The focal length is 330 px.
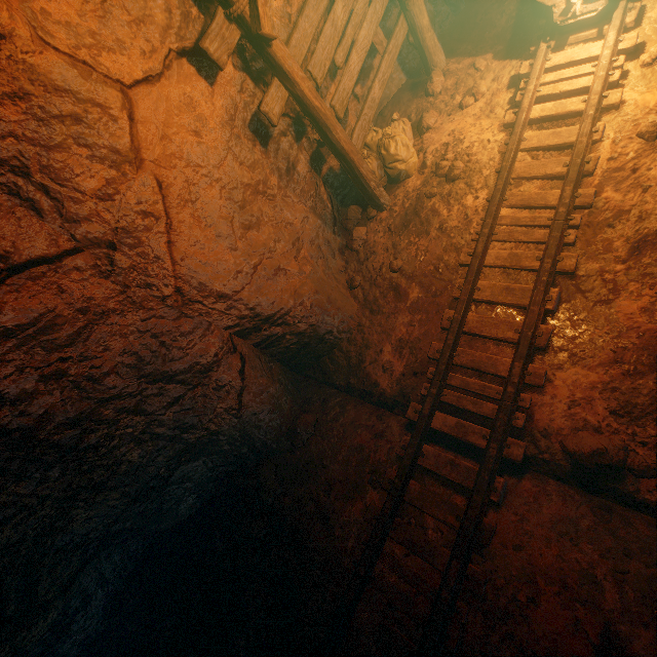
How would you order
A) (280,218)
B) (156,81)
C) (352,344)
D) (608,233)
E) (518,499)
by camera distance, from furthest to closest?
(352,344) > (280,218) > (608,233) > (518,499) > (156,81)

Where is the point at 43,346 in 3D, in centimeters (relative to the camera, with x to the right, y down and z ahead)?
(-233, 15, 269)

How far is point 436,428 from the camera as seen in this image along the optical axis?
3533 millimetres

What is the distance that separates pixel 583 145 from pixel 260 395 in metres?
4.67

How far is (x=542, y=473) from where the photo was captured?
3.19 meters

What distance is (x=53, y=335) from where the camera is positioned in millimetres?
2707

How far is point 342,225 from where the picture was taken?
17.9ft

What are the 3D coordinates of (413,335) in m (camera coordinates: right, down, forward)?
(1.09, 0.09, 4.24)

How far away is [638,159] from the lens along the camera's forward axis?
3365mm

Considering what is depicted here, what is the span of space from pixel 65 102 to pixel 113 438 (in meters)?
2.98

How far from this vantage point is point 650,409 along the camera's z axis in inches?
110

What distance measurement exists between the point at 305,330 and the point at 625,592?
12.3 ft

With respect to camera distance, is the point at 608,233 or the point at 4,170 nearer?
the point at 4,170

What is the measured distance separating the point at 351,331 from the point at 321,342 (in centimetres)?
46

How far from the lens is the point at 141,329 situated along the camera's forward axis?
3186mm

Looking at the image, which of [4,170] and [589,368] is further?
[589,368]

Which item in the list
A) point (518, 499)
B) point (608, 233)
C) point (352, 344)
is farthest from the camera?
point (352, 344)

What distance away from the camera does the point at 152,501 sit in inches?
155

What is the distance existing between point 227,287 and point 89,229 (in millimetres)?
1301

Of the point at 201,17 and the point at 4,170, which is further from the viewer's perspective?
the point at 201,17

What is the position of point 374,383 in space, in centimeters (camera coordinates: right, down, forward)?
(60, 73, 434)

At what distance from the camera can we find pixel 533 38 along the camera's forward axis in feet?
14.7

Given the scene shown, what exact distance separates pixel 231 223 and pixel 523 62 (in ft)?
14.8
